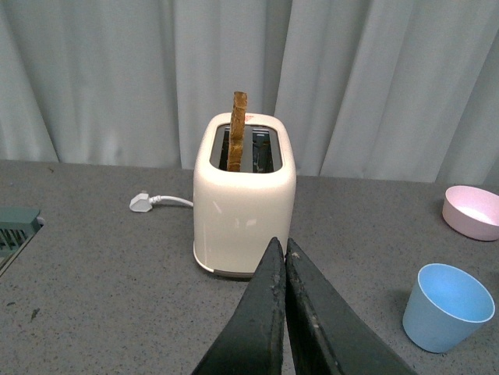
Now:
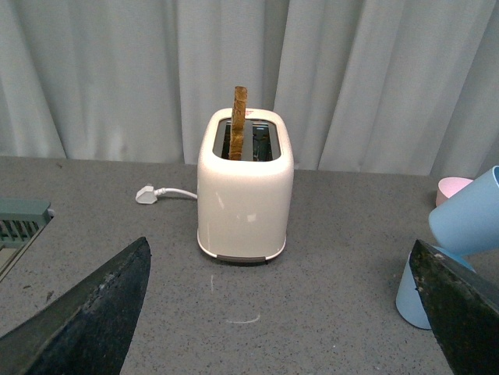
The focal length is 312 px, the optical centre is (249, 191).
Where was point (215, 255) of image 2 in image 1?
[212, 270]
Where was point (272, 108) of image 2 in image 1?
[273, 112]
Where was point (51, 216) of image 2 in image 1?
[41, 225]
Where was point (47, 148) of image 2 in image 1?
[39, 151]
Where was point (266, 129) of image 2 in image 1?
[266, 135]
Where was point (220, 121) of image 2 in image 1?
[218, 127]
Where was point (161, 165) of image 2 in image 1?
[157, 170]
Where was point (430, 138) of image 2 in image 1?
[437, 144]
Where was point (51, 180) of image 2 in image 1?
[41, 186]
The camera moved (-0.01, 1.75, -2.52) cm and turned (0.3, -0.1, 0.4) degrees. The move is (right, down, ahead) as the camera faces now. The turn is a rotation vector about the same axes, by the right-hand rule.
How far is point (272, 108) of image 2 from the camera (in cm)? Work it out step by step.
Match in image 1: (273, 112)
Lens distortion: small
Without the rotation = (273, 112) rotated by (-0.3, 0.1, -0.4) degrees = (273, 114)
Parallax in y = 114 - 108 = 6 px, too small to triangulate
Estimated depth ~ 66.2 cm
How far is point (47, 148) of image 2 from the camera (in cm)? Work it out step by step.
Match in image 1: (39, 151)
Lens distortion: small
Without the rotation = (39, 151) rotated by (-0.3, 0.1, -0.4) degrees = (40, 154)
Parallax in x = 40 - 47 = -7 px, too small to triangulate
Estimated depth ~ 69.6 cm
